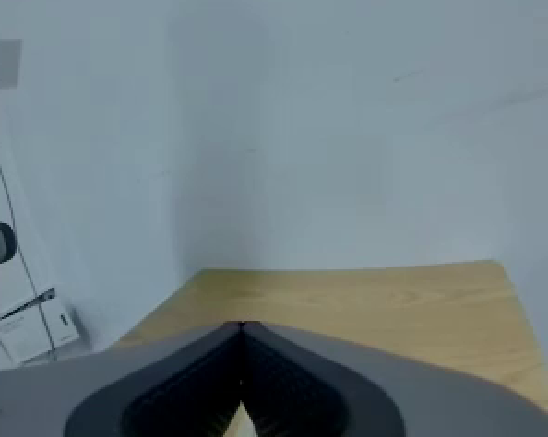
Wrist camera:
which is deeper pixel (425, 165) or pixel (414, 30)
a. pixel (425, 165) b. pixel (414, 30)
a. pixel (425, 165)
What's nearer the camera in this picture, pixel (452, 319) or pixel (274, 65)?
a. pixel (452, 319) b. pixel (274, 65)
a. pixel (452, 319)
What is the distance between pixel (414, 30) and pixel (452, 319), measured point to point?
a. 37.6 cm b. 17.4 cm
a. 37.6 cm
Figure out whether pixel (423, 209) or pixel (259, 277) is nearer the camera.
a. pixel (259, 277) b. pixel (423, 209)
b. pixel (423, 209)
